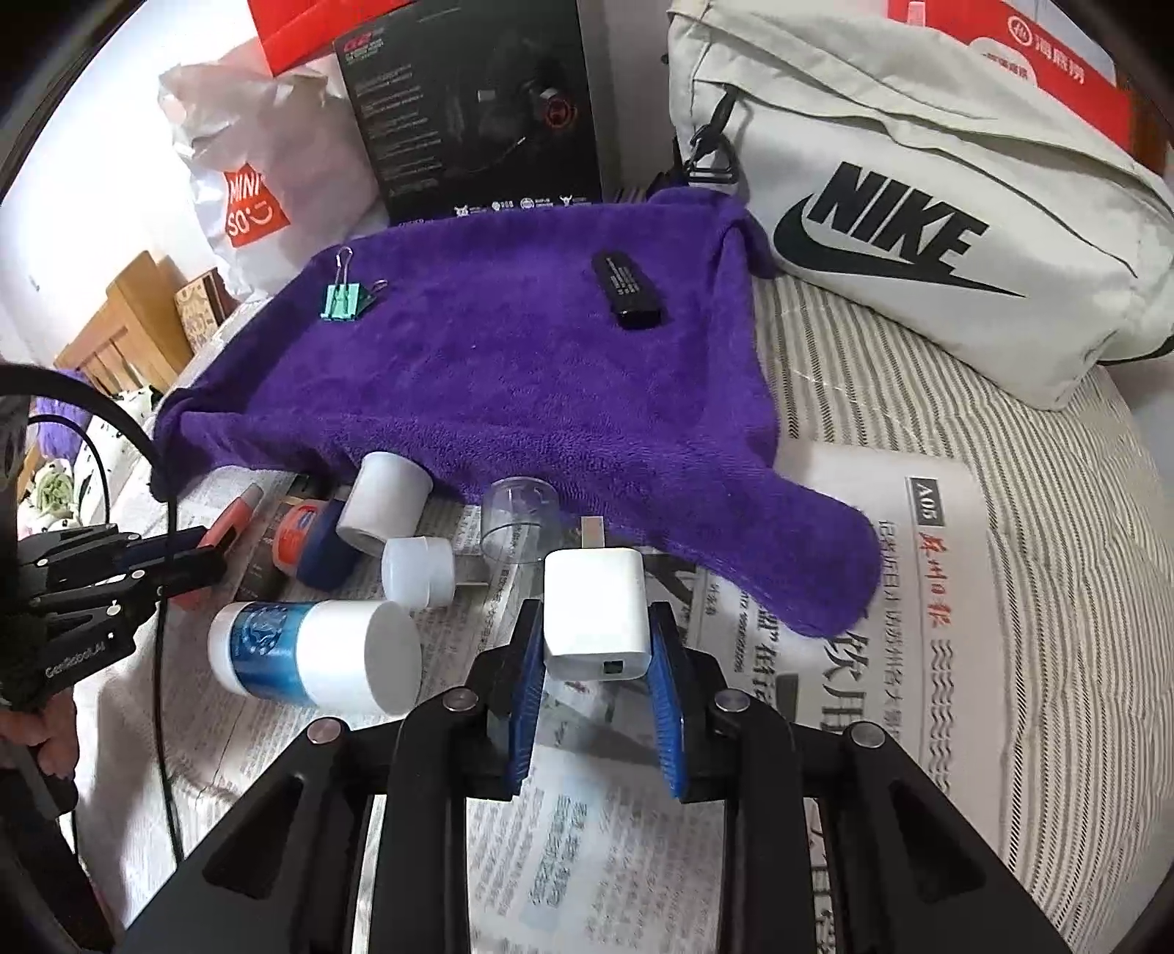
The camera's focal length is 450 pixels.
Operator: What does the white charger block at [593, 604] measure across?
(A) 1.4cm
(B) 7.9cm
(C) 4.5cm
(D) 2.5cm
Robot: D
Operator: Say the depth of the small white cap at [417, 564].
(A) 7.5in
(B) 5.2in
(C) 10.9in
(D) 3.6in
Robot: B
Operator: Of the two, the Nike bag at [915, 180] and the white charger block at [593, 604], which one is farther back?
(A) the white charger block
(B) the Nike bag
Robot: B
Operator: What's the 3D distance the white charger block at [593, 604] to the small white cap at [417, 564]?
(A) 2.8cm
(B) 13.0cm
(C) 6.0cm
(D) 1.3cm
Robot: C
